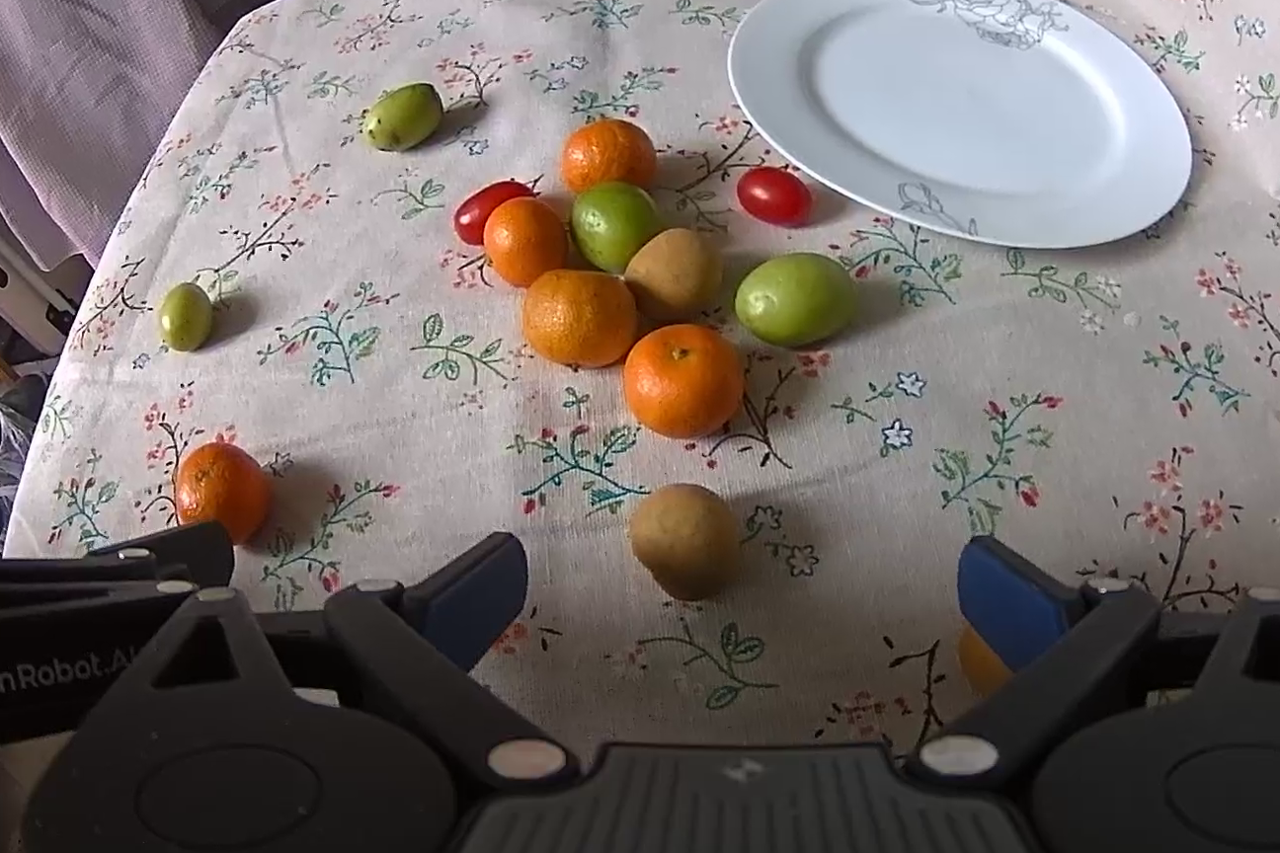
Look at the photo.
Question: If you cut the photo in half but wanted to keep the white plate at pixel [957, 101], which half would you keep, right or left?
Answer: right

Question: Suppose two copies of the white plate at pixel [957, 101] slid sideways at the same speed in opposite directions. Which way, left or right, is the one that exits the photo last going?
Answer: left

